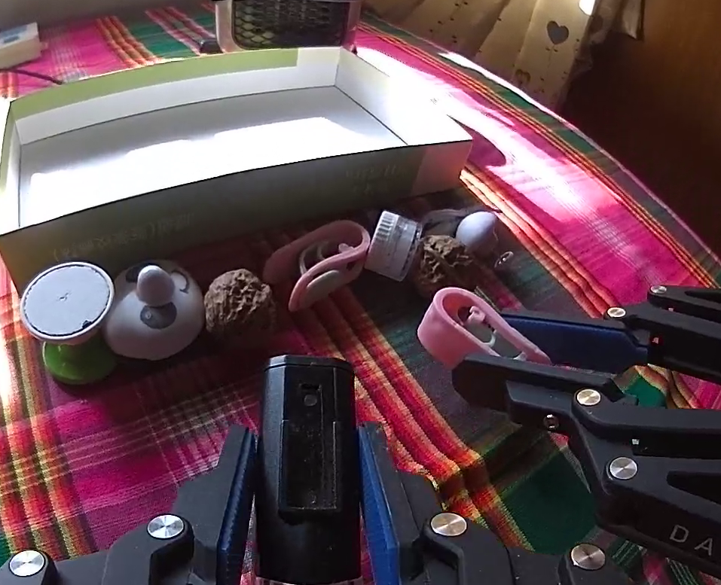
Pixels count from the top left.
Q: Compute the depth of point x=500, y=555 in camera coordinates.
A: Close to 6.9 cm.
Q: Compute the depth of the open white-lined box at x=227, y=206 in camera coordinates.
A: Close to 18.7 cm.
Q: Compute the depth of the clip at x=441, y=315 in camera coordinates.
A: Close to 15.0 cm.
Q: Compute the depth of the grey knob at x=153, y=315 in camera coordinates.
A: Close to 14.7 cm.
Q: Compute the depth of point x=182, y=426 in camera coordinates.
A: Close to 14.2 cm.
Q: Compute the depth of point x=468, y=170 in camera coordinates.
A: Close to 29.1 cm.
